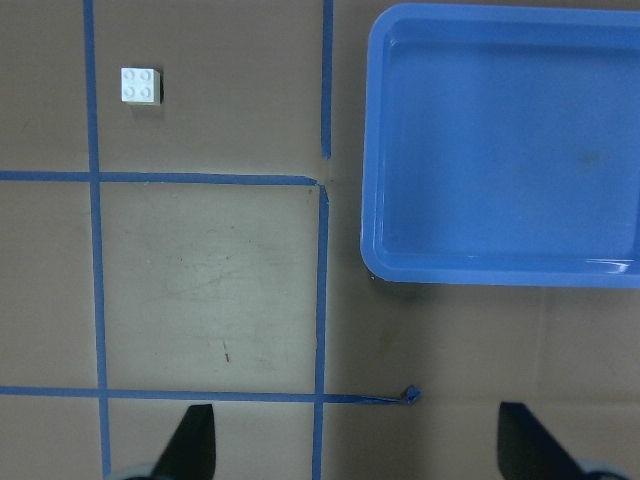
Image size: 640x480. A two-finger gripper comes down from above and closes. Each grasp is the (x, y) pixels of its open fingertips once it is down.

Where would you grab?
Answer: [[117, 87], [170, 89]]

